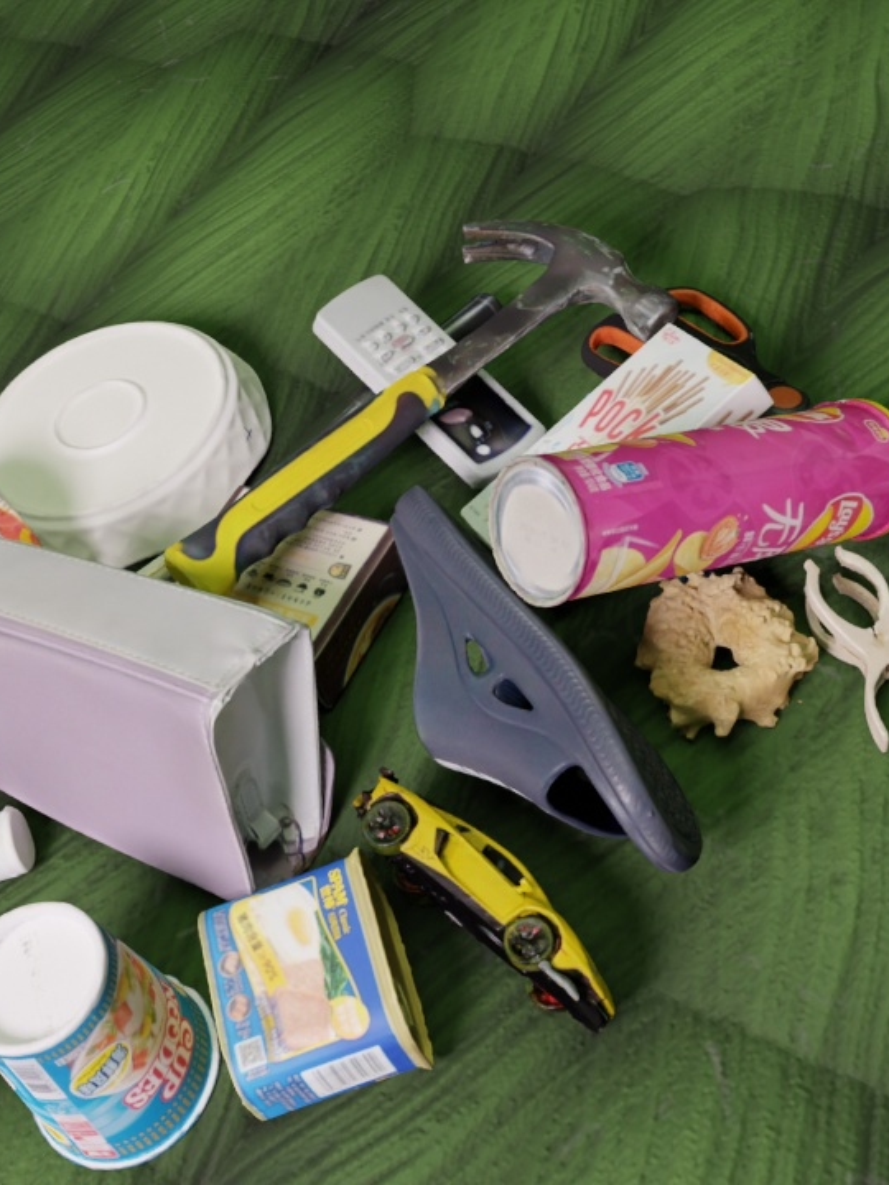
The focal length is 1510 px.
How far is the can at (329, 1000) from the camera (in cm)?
69.1
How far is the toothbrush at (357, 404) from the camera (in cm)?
90.3
